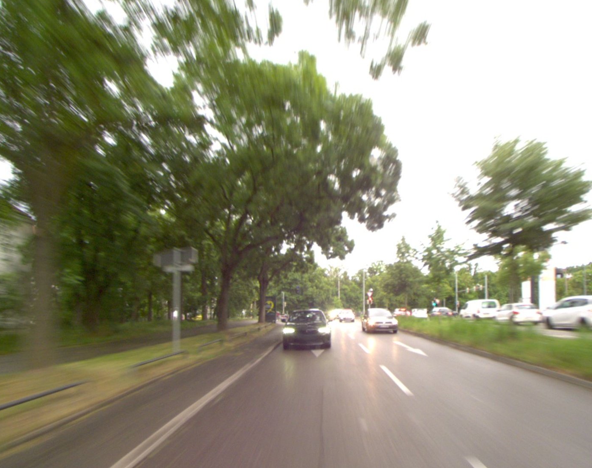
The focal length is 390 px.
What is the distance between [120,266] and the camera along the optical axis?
675 inches

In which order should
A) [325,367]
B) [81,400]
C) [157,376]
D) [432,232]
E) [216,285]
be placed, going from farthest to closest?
[216,285] → [432,232] → [325,367] → [157,376] → [81,400]

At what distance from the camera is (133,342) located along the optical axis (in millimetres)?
16120

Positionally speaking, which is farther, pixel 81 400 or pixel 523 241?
pixel 523 241

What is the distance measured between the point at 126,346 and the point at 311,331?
6969 millimetres

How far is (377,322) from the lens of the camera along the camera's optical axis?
871 inches

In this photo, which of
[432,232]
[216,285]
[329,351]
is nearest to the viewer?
[329,351]

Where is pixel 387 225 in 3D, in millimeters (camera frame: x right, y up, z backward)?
(4674, 339, -19644)

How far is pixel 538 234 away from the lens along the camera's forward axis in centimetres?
1277

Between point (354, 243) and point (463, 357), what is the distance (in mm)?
19853

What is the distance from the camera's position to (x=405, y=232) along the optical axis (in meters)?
30.1

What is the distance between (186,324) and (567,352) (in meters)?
23.3

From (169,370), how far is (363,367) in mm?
4772

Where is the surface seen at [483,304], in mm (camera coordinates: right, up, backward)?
(14368, -5305, -28285)

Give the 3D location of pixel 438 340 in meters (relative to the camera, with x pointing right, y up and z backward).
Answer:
(6.01, -4.43, -15.38)

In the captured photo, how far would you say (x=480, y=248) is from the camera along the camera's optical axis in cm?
1357

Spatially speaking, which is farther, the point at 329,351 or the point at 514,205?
the point at 329,351

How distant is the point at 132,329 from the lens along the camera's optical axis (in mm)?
19771

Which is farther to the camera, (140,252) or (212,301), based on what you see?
(212,301)

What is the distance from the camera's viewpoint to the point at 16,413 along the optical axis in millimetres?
4648

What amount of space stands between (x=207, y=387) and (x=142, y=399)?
4.34 ft

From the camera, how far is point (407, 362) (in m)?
10.2

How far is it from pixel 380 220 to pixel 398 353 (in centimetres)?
868
